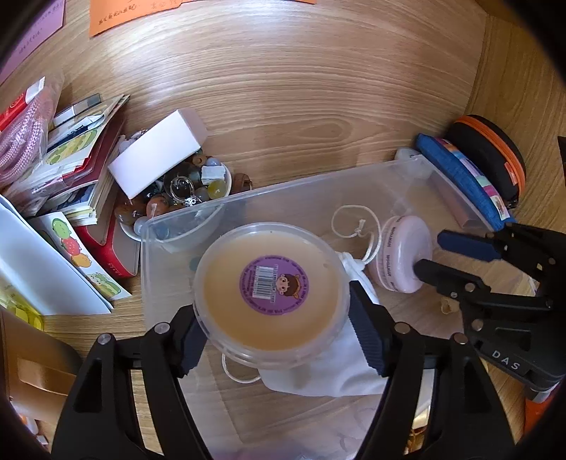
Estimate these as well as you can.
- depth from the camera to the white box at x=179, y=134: 4.9 inches.
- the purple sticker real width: 1.1 inches.
